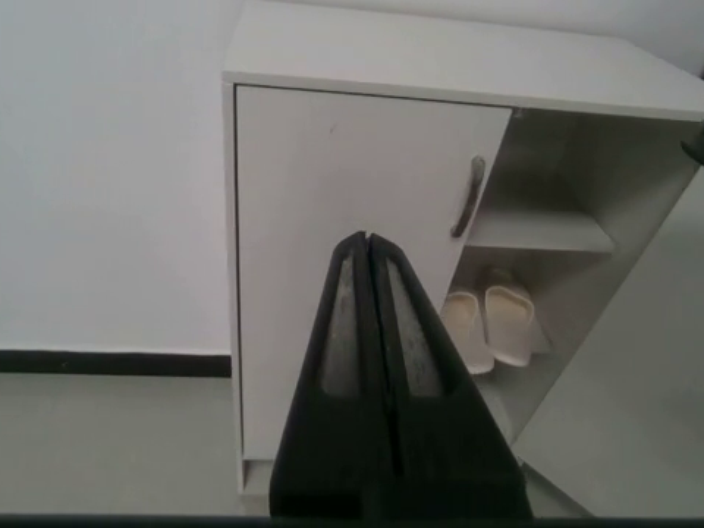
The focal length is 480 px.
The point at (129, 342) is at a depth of 92.8 cm.
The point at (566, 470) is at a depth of 77.3 cm.
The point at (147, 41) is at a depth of 59.5 cm.
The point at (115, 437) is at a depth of 88.0 cm.
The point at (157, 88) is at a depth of 63.0 cm.
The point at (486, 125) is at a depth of 41.5 cm.
